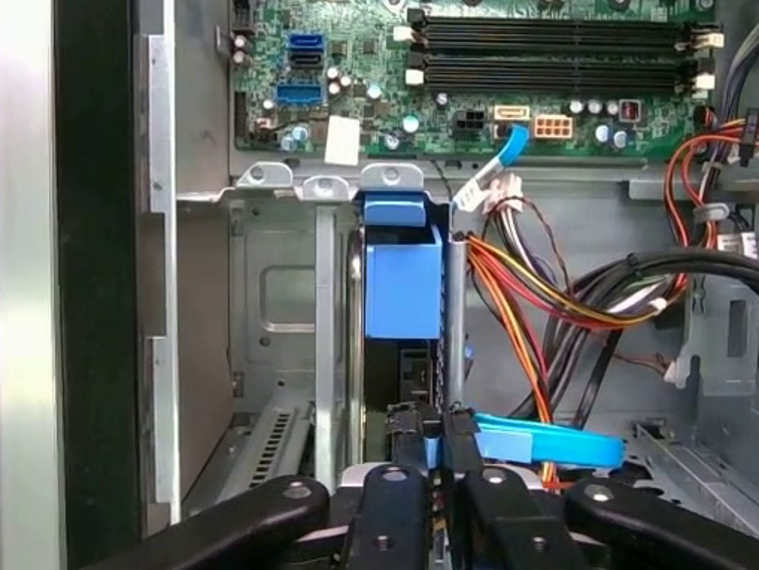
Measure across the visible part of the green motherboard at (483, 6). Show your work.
True span ≈ 24.0 cm
Opposite edges: (233, 4), (713, 8)
Span in pixels = √((713 - 233)² + (8 - 4)²) = 480 px
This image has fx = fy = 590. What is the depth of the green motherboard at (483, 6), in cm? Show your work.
Distance from the camera = focal length × true span / span in pixels = 590 × 24.0 / 480 = 29.5 cm
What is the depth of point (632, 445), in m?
0.306
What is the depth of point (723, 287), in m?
0.263
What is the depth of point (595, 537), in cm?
10.3
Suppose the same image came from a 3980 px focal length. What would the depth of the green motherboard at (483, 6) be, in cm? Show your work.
Distance from the camera = focal length × true span / span in pixels = 3980 × 24.0 / 480 = 199.0 cm
